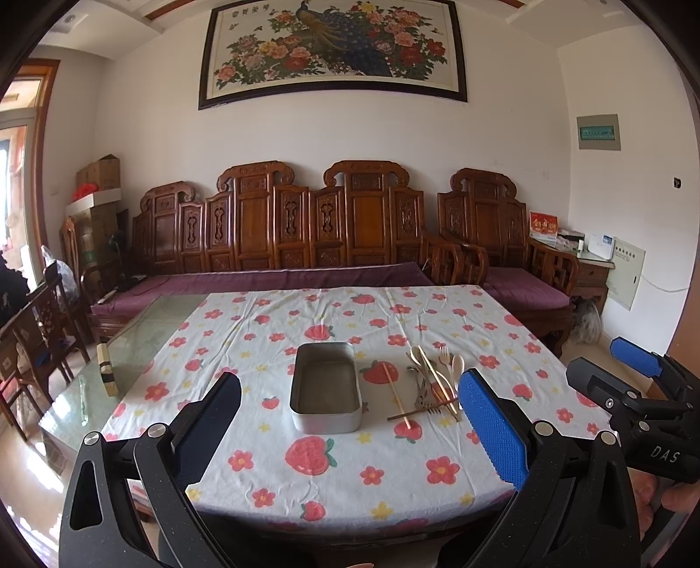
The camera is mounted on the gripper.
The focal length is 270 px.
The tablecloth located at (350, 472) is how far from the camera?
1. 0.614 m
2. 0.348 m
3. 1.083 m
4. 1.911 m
2. 0.348 m
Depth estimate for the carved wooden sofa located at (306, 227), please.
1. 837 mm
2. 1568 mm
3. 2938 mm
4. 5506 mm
2. 1568 mm
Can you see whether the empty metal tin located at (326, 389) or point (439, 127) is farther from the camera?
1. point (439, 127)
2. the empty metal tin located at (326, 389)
1. point (439, 127)
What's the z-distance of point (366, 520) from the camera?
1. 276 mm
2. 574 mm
1. 276 mm
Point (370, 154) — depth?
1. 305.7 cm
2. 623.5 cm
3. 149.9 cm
3. 149.9 cm
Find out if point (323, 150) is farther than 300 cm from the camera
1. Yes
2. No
2. No
